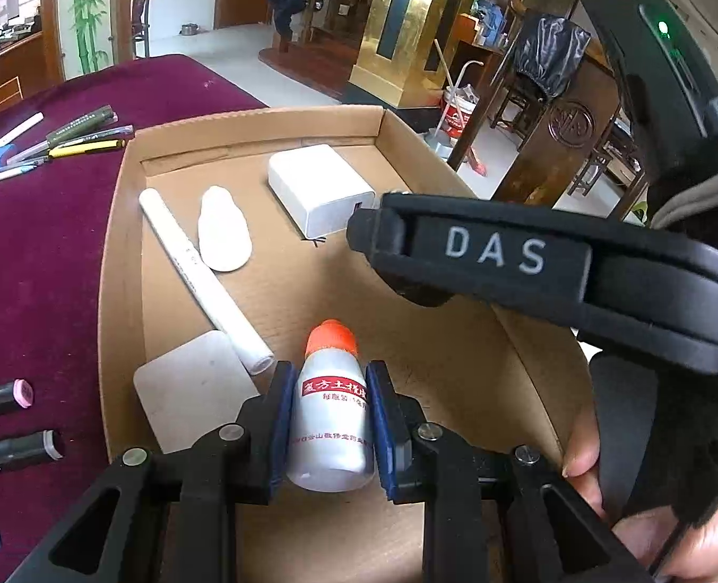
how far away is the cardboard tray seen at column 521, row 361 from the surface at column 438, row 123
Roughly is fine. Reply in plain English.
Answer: From the surface at column 438, row 123 to the cardboard tray seen at column 521, row 361 it is 2.26m.
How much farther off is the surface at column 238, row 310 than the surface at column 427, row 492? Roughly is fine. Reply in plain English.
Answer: From the viewpoint, the surface at column 238, row 310 is farther than the surface at column 427, row 492 by approximately 0.08m.
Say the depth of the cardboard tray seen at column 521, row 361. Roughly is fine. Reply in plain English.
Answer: The camera depth at the cardboard tray seen at column 521, row 361 is 0.17m.
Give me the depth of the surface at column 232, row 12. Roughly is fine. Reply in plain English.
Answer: Along the camera's viewing axis, the surface at column 232, row 12 is 3.01m out.
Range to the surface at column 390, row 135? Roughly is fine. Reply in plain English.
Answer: Along the camera's viewing axis, the surface at column 390, row 135 is 0.25m out.
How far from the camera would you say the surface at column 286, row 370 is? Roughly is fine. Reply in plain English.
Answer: Measured from the camera, the surface at column 286, row 370 is 0.11m away.
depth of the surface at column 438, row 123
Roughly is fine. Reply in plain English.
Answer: The surface at column 438, row 123 sits 2.02m from the camera.
